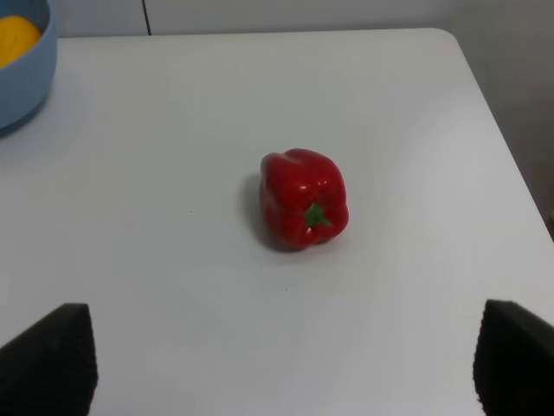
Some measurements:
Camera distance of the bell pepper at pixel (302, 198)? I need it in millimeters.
Close to 418mm.
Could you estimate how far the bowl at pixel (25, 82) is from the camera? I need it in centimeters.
The camera is 48.9cm from the bowl at pixel (25, 82).
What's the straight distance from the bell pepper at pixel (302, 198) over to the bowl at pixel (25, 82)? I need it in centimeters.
approx 28.5cm
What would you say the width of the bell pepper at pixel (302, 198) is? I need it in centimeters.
It measures about 7.4cm.
